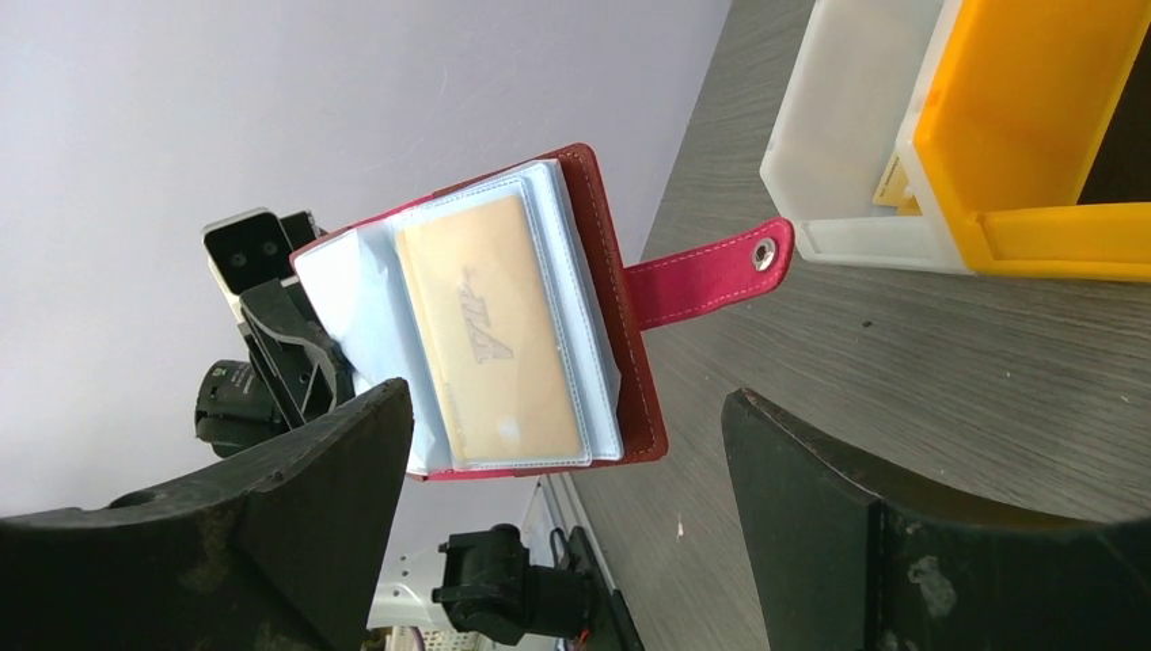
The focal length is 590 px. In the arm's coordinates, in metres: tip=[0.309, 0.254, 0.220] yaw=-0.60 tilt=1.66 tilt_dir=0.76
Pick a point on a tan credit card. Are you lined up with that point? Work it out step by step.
Tan credit card: pixel (468, 263)
Where the gripper would land if it went straight down: (1113, 569)
Gap right in the image ≈ -0.008 m
Gap up in the image ≈ 0.053 m
Image right, in the arm's axes = (cos(yaw), sin(yaw)) = (cos(-0.60), sin(-0.60)) = (0.825, -0.565)
Image up, in the arm's axes = (-sin(yaw), cos(yaw)) = (0.565, 0.825)
Move = gap right · image right + gap up · image up = -0.008 · (0.825, -0.565) + 0.053 · (0.565, 0.825) = (0.023, 0.048) m
New position = tip + move = (0.309, 0.254) + (0.023, 0.048) = (0.332, 0.302) m
Length of the move = √(0.023² + 0.048²) = 0.053 m
Lined up (within 0.02 m)? 0.053 ≥ 0.02, so no
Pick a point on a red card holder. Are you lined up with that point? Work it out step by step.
Red card holder: pixel (657, 292)
Where the gripper would land if it went straight down: (1113, 569)
Gap right in the image ≈ 0.014 m (measured in the arm's xy plane; from this camera angle, the point appears left of the landing spot)
Gap up in the image ≈ 0.042 m
Image right, in the arm's axes = (cos(yaw), sin(yaw)) = (cos(-0.60), sin(-0.60)) = (0.825, -0.565)
Image up, in the arm's axes = (-sin(yaw), cos(yaw)) = (0.565, 0.825)
Move = gap right · image right + gap up · image up = 0.014 · (0.825, -0.565) + 0.042 · (0.565, 0.825) = (0.035, 0.027) m
New position = tip + move = (0.309, 0.254) + (0.035, 0.027) = (0.344, 0.281) m
Length of the move = √(0.035² + 0.027²) = 0.044 m
Lined up (within 0.02 m)? 0.044 ≥ 0.02, so no
